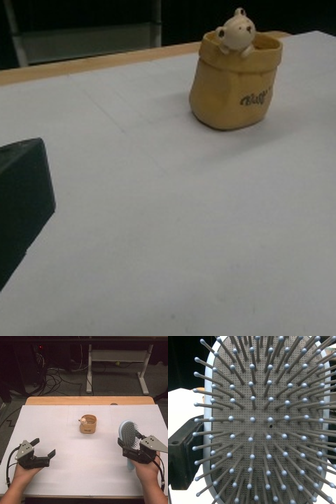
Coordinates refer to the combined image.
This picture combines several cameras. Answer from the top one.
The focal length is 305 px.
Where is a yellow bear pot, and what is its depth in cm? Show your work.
Location: (234, 84)
Edge pixels: (196, 72), (273, 88)
Size in pixels = √((273 - 196)² + (88 - 72)²) = 79 px
Real size ≈ 7.6 cm
Distance = focal length × real size / size in pixels = 305 × 7.6 / 79 = 29.3 cm
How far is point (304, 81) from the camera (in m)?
0.419
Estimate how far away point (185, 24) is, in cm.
226.2
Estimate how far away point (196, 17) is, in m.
2.288
